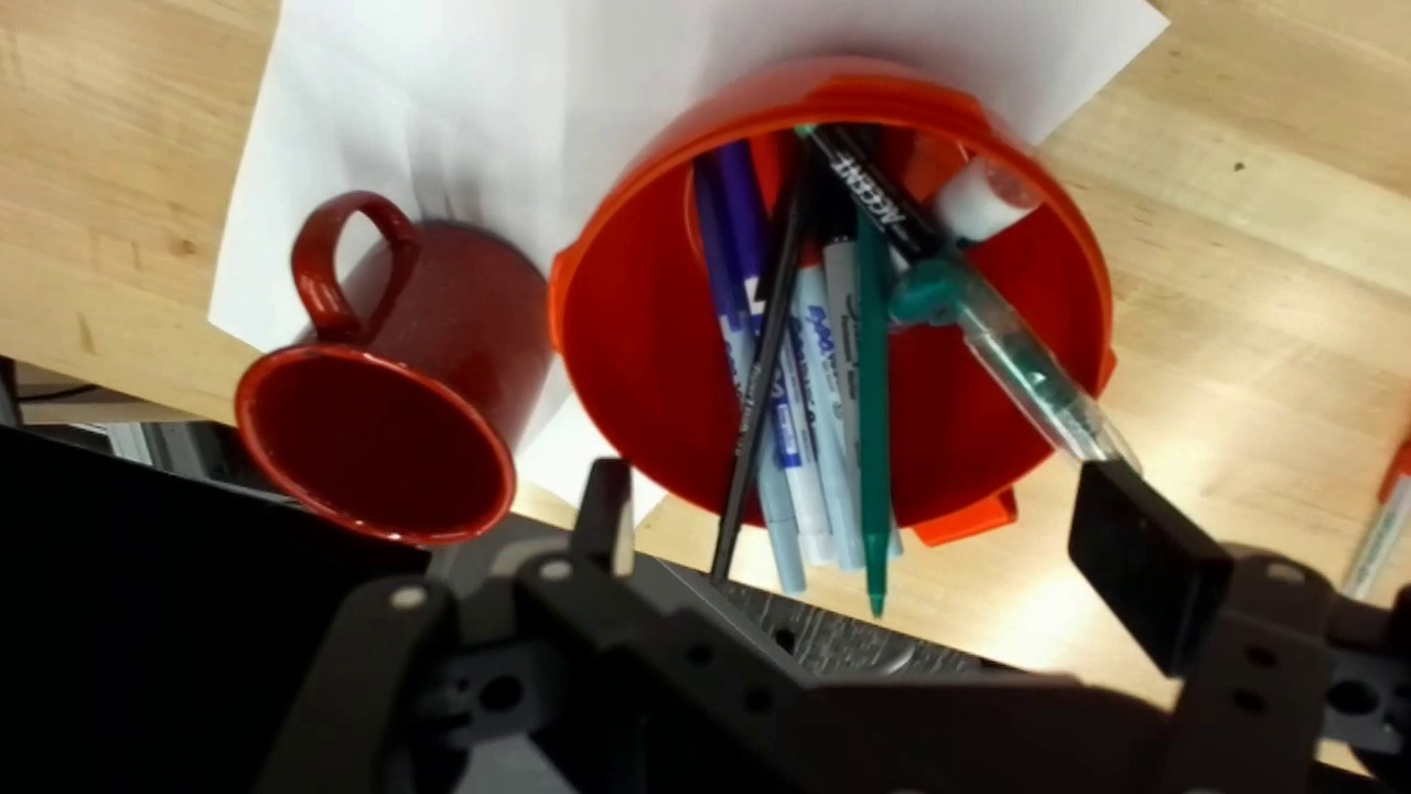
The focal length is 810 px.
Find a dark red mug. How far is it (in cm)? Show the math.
Pixel: (384, 409)
Edges: (345, 526), (453, 224)
Apparent size = sqrt((453 - 345)^2 + (526 - 224)^2) = 321 px
True size: about 11.4 cm
Depth = focal length * true size / apparent size = 810 * 11.4 / 321 = 28.8 cm
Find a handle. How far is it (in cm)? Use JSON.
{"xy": [335, 321], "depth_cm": 24.3}
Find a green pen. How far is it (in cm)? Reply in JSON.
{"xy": [874, 255], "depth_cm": 21.7}
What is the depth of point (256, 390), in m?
0.249
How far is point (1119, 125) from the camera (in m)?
0.235
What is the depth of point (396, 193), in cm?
28.9
